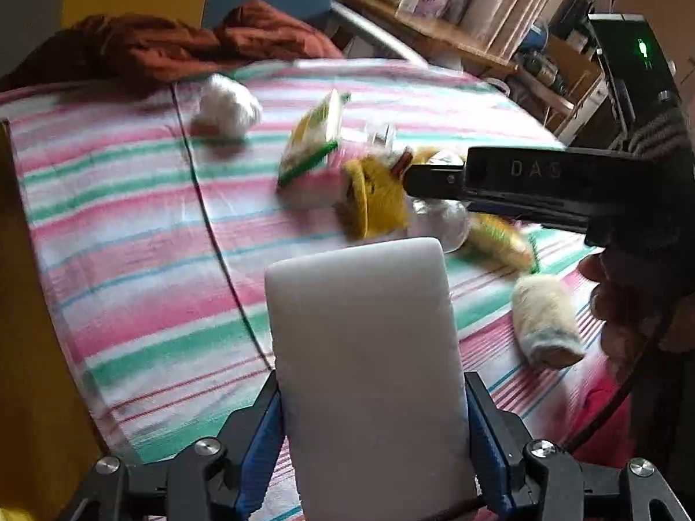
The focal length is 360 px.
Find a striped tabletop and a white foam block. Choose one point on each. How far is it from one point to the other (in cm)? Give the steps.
Striped tabletop: pixel (132, 250), depth: about 18.6 cm
White foam block: pixel (370, 389), depth: about 10.0 cm
Difference across the image: about 15.8 cm
Depth difference = 18.6 - 10.0 = 8.6 cm
Total distance = sqrt(difference across the image^2 + depth difference^2) = sqrt(15.8^2 + 8.6^2) = 18.0 cm
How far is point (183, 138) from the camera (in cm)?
26.2
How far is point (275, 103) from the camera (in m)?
0.346
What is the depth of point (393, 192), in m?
0.257
